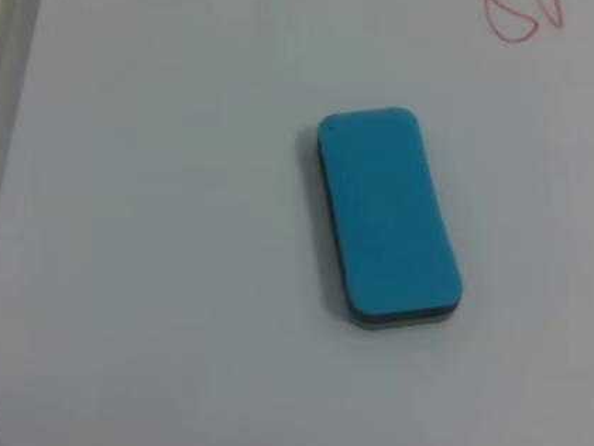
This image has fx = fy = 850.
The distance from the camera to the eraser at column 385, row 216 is 15.1in.
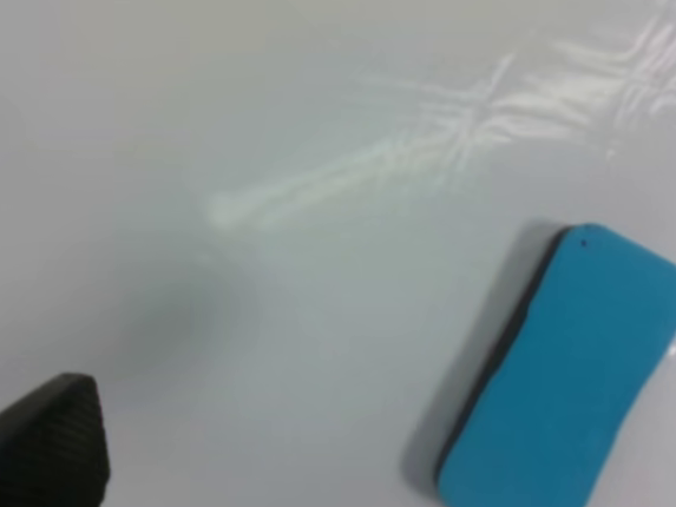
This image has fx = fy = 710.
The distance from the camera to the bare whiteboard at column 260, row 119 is 9.5in.
